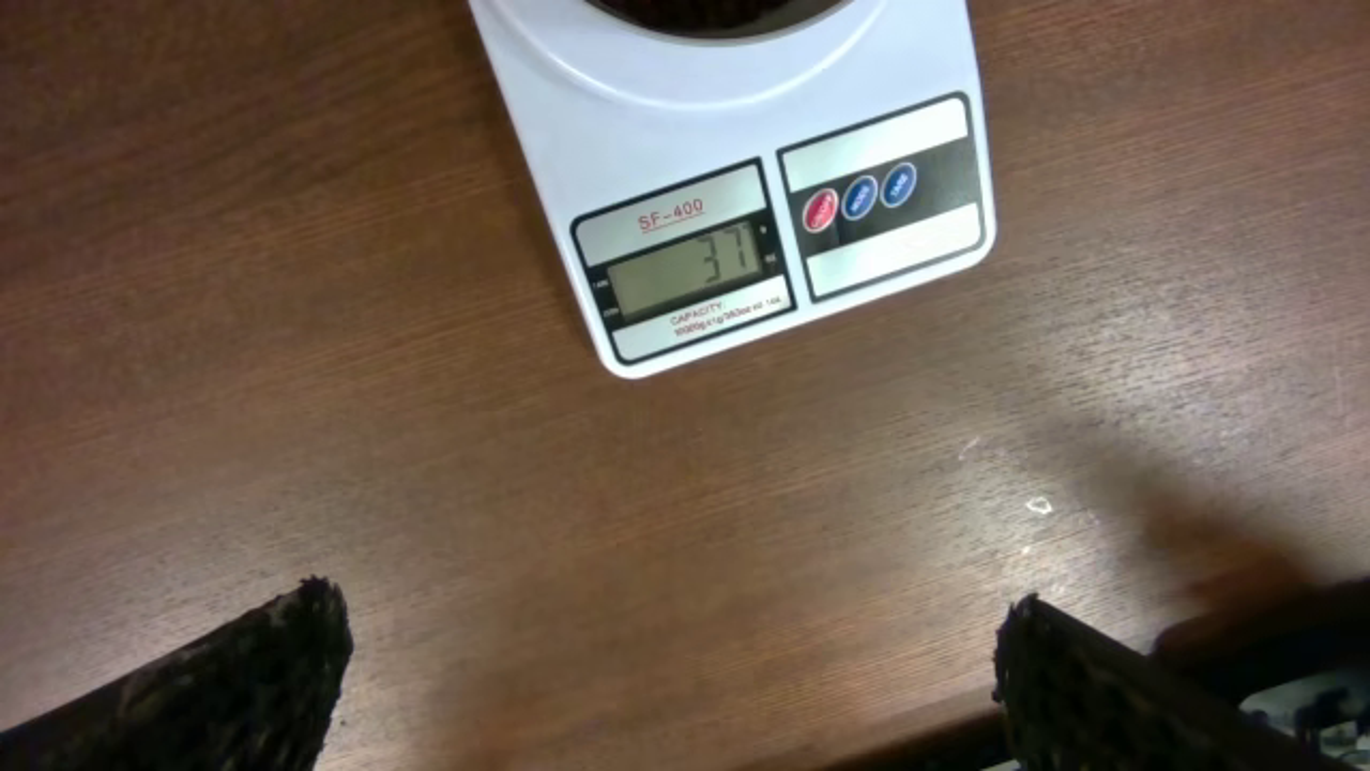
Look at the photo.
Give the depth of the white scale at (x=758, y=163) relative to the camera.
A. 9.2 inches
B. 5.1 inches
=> A
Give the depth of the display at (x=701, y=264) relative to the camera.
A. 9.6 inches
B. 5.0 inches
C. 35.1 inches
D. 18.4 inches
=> A
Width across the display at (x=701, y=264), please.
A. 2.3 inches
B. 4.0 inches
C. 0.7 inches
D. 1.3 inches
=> C
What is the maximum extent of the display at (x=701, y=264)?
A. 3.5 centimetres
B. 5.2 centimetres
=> B
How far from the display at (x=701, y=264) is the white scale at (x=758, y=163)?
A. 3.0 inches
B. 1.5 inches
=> B
